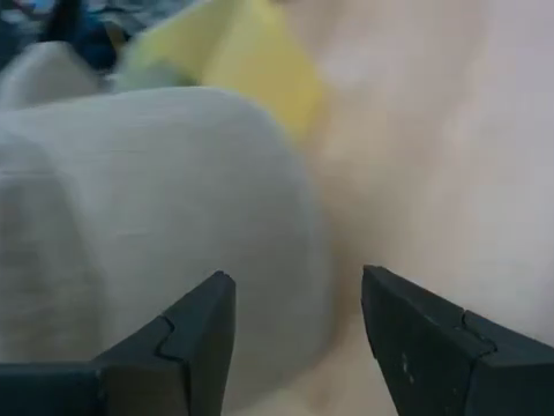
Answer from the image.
Which one is more distant from the lens: point (424, 376) or point (526, 81)? Tell me briefly.
That would be point (526, 81).
What's the range from the camera to point (459, 228)? Roughly is fine. Tell me briefly.
It's roughly 13 cm from the lens.
which one closer to camera, point (46, 202) or point (455, 384)? Tell me briefly.
The closer one is point (455, 384).
Say the depth of point (19, 281). Roughly is fine. Tell me briefly.
The camera is 10 cm from point (19, 281).
In this photo, does point (112, 170) lie less than 5 cm from the point the shot was taken from?
No.
How far are point (112, 170) and point (455, 384) from each other? Roughly is fine. Tell me briefly.
Best guess: 10 cm.
